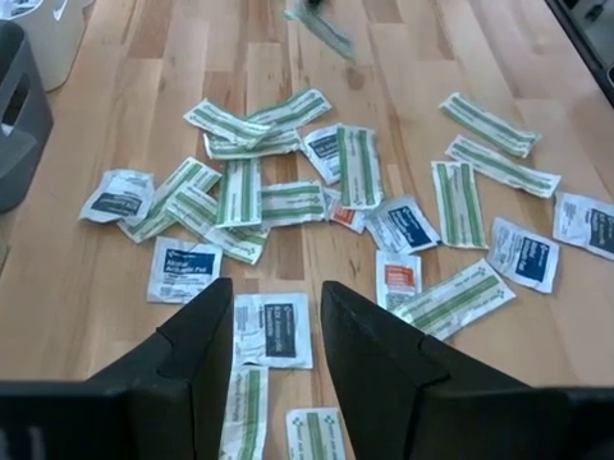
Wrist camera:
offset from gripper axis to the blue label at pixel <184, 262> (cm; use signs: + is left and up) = (+6, -7)
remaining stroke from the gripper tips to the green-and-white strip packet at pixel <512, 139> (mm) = 287
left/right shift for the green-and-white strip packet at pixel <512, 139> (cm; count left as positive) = -23
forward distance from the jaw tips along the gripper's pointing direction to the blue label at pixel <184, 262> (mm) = 184
